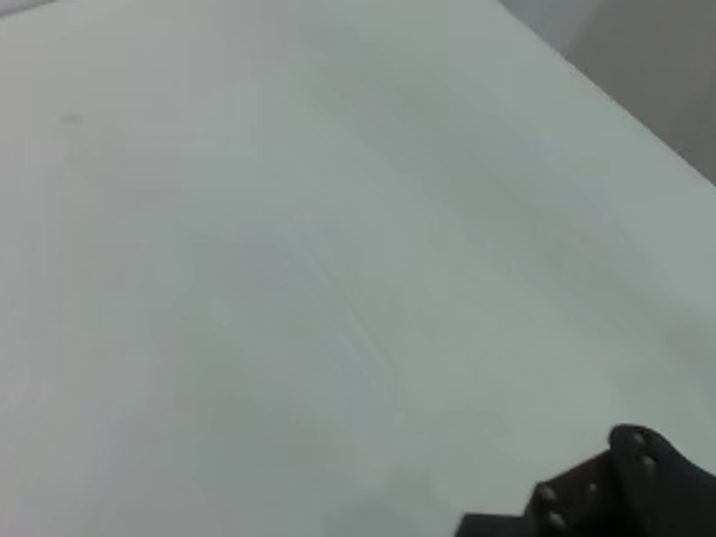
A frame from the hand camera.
pixel 316,520 depth: 47.1 centimetres
d(pixel 160,500, pixel 397,523): 8.5 centimetres
z offset pixel 654,331 from pixel 389,316: 9.5 centimetres
pixel 278,351 vs pixel 371,190 closest: pixel 278,351
pixel 389,316 → pixel 371,190 length: 7.0 centimetres
pixel 397,523 depth from viewpoint: 48.9 centimetres
depth to pixel 160,500: 44.3 centimetres
straight-line distance pixel 654,331 to pixel 316,520: 23.8 centimetres
